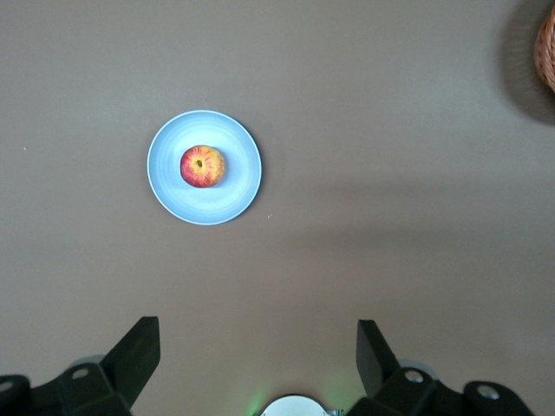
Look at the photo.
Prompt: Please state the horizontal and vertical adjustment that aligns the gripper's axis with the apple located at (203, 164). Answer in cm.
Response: You'd move 11.5 cm to the left and 10.5 cm up.

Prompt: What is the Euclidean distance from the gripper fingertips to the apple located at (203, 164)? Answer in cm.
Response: My estimate: 42.2 cm.

